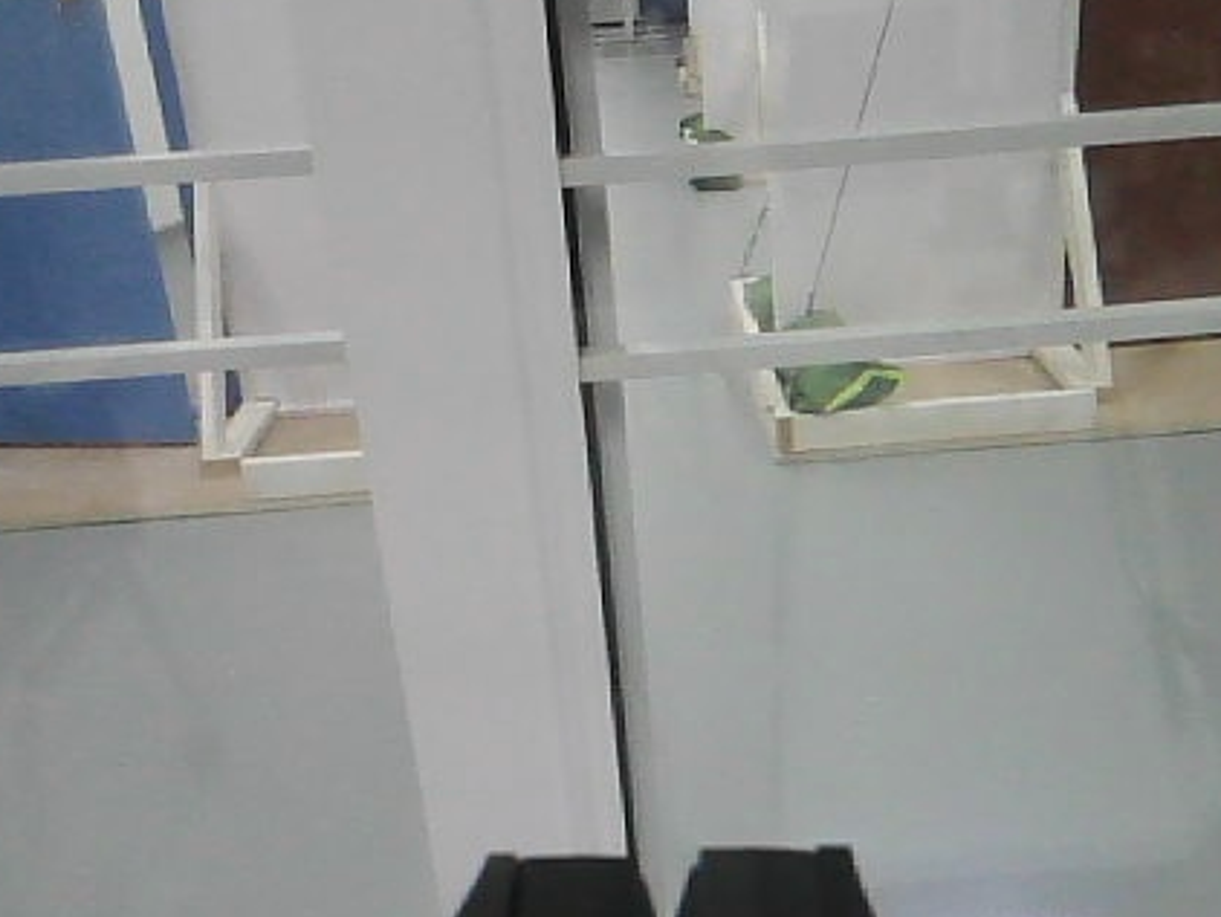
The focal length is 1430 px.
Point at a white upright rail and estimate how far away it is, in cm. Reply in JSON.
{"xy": [481, 391], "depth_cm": 47.8}
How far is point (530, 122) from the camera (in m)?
0.443
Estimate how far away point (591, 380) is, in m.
0.489
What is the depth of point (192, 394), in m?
0.563
